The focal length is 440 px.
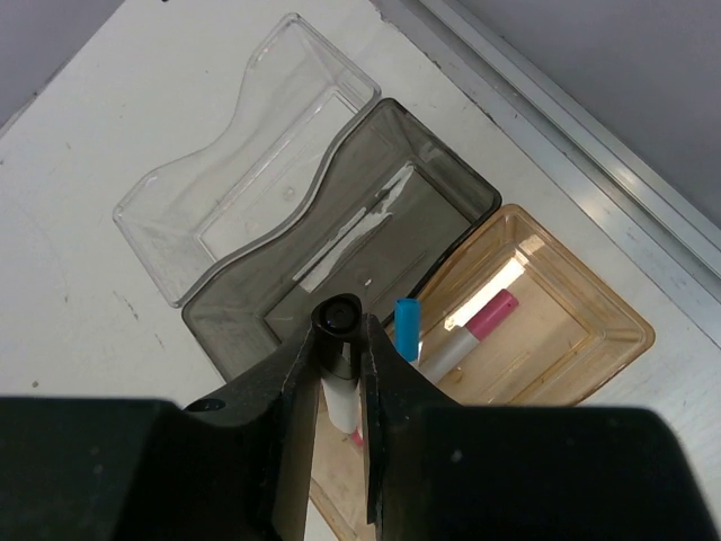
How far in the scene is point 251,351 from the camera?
0.26m

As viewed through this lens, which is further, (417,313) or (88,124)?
(88,124)

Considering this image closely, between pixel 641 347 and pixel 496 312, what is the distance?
0.255 feet

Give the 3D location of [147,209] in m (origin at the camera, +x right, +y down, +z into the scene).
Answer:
(-0.137, -0.044, 0.282)

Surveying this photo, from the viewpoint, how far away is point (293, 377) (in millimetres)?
92

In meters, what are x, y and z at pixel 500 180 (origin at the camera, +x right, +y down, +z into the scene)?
(0.082, -0.056, 0.258)

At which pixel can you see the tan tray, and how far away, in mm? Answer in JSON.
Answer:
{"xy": [569, 338], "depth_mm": 236}

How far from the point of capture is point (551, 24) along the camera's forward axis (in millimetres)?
256

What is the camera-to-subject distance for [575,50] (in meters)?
0.25

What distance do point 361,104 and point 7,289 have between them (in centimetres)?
34.1

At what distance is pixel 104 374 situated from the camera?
0.33 meters

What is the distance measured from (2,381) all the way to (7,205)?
0.15 meters

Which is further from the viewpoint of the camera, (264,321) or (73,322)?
(73,322)

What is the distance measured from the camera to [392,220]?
0.28 meters

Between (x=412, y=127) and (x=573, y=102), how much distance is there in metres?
0.13

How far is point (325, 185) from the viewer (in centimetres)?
24.0

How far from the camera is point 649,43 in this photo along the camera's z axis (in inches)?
8.16

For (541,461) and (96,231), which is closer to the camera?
(541,461)
